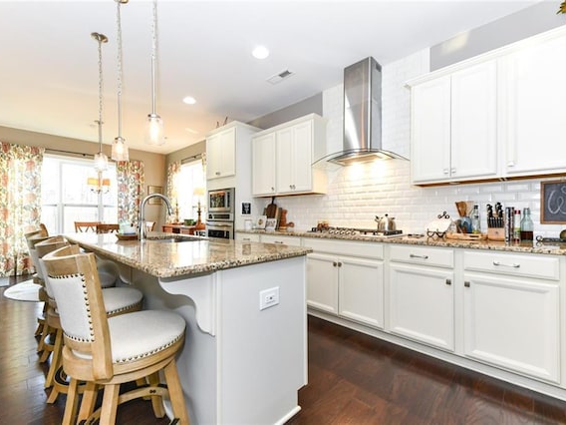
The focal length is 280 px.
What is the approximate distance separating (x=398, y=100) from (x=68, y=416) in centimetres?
360

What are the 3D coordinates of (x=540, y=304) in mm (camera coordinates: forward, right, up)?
(1838, 1632, -586)

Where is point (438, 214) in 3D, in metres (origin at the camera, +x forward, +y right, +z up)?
(2.75, 1.50, -0.02)

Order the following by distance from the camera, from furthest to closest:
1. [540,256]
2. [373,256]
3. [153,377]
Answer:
[373,256]
[540,256]
[153,377]

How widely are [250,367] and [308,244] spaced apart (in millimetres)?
1923

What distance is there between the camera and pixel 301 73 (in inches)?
129

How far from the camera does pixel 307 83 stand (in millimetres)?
3531

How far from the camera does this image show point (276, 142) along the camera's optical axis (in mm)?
3927

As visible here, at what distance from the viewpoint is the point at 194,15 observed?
228 centimetres

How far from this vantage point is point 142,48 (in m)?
2.70

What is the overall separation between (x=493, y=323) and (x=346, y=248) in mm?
1228

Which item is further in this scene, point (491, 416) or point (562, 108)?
point (562, 108)

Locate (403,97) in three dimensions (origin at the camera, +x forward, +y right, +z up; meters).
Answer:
(3.02, 1.27, 1.22)

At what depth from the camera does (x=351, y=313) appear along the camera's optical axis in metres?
2.77

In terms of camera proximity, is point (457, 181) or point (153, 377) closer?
point (153, 377)

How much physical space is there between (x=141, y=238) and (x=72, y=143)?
16.5 feet

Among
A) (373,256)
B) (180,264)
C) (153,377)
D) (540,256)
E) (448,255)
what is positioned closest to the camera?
(180,264)

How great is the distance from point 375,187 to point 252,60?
1.94 m

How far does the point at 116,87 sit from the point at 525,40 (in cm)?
417

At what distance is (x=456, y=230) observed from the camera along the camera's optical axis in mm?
2568

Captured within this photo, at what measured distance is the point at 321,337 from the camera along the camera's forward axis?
2644mm

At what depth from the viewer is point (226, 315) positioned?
1.27 metres

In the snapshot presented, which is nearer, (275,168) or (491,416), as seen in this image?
(491,416)
